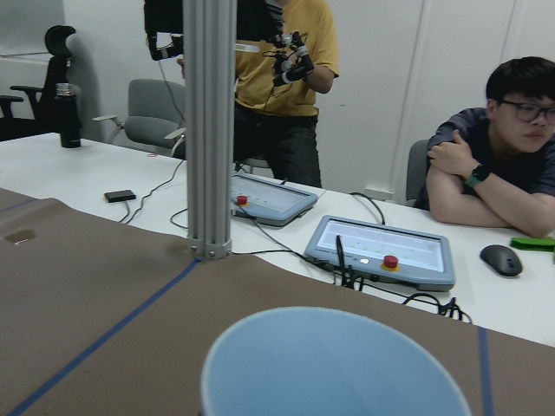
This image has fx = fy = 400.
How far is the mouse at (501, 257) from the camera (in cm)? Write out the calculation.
Actual size ≈ 8.9 cm
Endpoints: (487, 246), (519, 273)
Apparent size = √((519 - 487)² + (273 - 246)²) = 42 px
Depth = focal length × actual size / apparent size = 400 × 8.9 / 42 = 84.8 cm
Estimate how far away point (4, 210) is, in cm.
73.0
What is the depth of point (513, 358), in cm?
47.4
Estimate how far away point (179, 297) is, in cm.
53.1
